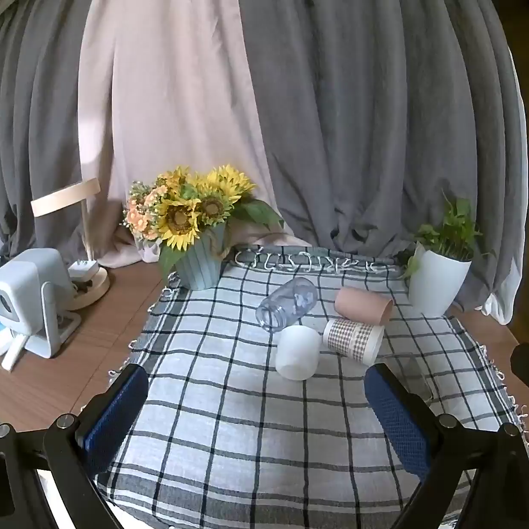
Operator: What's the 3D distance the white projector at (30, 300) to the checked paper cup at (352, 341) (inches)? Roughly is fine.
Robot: 22 inches
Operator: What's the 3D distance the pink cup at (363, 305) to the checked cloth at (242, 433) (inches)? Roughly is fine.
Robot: 12 inches
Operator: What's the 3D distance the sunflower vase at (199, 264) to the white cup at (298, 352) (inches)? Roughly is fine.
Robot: 12 inches
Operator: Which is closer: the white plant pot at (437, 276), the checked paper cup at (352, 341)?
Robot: The checked paper cup
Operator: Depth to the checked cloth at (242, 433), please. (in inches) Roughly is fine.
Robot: 12 inches
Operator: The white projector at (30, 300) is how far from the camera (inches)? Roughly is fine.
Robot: 13 inches
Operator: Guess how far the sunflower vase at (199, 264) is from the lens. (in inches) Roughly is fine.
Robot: 22 inches
